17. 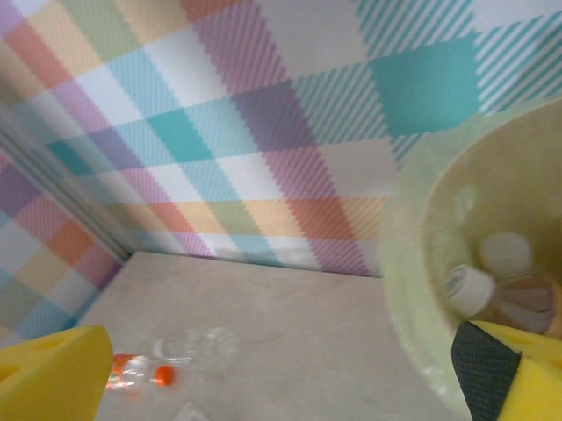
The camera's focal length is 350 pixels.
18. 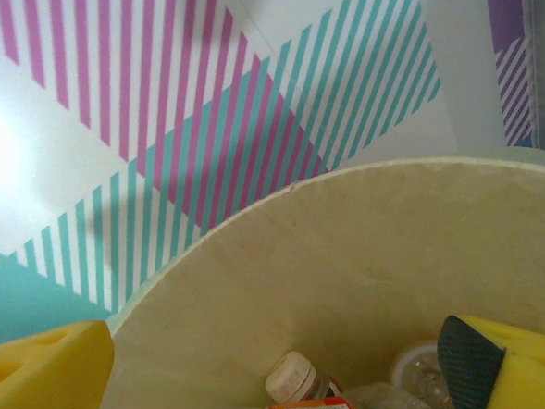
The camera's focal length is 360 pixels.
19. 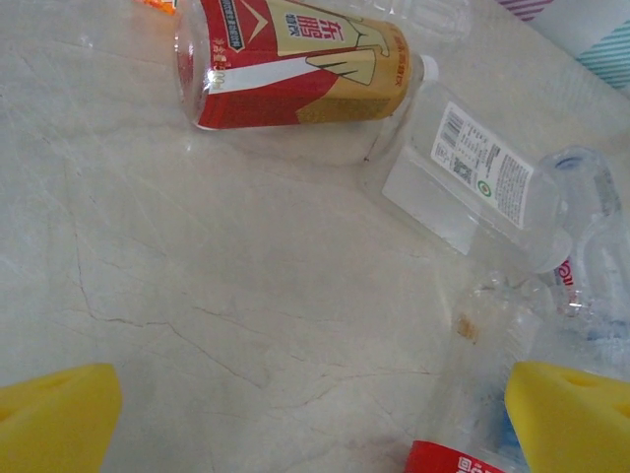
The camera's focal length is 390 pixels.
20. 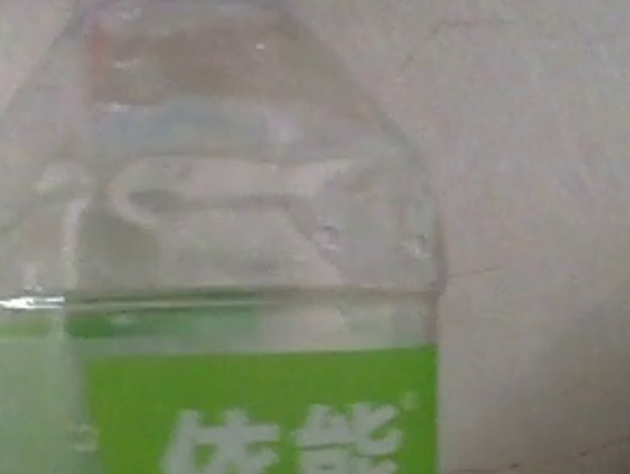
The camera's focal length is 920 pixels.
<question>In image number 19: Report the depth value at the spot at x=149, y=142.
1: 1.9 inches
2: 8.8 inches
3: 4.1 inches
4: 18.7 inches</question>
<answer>2</answer>
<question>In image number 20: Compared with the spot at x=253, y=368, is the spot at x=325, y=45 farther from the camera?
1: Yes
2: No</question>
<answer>1</answer>
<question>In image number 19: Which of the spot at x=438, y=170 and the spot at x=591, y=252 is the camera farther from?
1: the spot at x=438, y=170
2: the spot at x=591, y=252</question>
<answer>2</answer>
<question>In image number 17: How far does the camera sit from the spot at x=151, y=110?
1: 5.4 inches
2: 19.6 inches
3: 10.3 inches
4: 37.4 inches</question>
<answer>2</answer>
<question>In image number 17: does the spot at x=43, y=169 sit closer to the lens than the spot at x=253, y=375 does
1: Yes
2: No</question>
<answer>2</answer>
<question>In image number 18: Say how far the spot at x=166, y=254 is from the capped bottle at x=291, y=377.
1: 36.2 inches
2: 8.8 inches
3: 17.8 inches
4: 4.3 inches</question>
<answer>4</answer>
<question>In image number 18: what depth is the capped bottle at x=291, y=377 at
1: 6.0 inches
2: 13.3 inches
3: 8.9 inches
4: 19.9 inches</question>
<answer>3</answer>
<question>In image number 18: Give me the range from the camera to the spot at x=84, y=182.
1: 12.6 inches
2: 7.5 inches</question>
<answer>2</answer>
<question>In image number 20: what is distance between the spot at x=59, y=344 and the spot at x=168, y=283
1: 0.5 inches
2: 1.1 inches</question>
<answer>1</answer>
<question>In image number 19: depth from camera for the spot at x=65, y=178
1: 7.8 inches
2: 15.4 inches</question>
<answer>1</answer>
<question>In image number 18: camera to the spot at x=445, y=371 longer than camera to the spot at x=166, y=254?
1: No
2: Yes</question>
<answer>1</answer>
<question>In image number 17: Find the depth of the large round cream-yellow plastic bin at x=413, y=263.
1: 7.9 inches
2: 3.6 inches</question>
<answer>1</answer>
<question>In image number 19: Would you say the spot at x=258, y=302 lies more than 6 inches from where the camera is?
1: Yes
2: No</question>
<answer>1</answer>
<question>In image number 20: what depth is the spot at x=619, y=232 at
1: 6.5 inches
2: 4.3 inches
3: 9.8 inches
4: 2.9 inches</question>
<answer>1</answer>
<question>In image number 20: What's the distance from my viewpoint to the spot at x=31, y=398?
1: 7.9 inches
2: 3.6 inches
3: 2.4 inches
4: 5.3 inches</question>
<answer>2</answer>
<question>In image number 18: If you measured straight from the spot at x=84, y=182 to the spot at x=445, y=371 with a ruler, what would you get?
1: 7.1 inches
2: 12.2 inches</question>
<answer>1</answer>
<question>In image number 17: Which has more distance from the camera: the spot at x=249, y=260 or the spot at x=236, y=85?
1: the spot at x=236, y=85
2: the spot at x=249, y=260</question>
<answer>2</answer>
